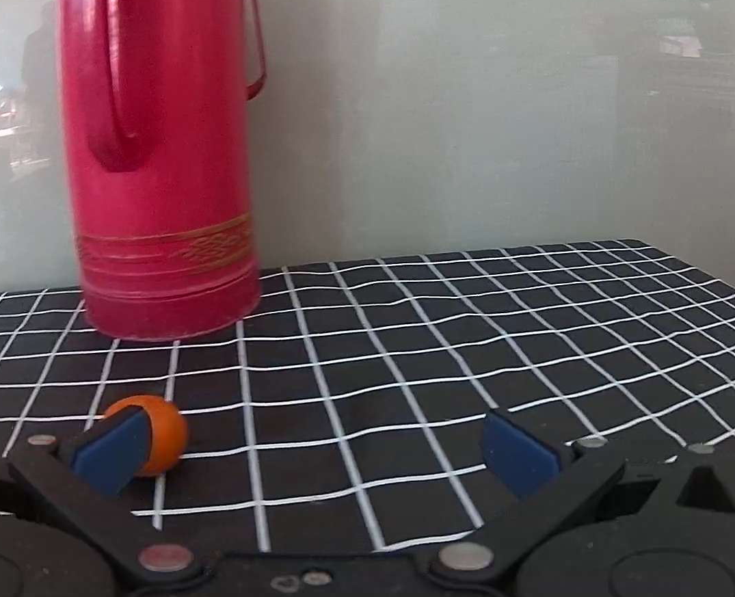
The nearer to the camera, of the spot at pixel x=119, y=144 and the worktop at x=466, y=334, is the spot at pixel x=119, y=144.
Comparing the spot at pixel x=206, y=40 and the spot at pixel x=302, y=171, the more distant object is the spot at pixel x=302, y=171.
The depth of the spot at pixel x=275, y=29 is 41.8 cm.
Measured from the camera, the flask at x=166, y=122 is 29.0 cm away.
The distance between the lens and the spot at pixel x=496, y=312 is 40.1 cm.
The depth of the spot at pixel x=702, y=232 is 67.1 cm.
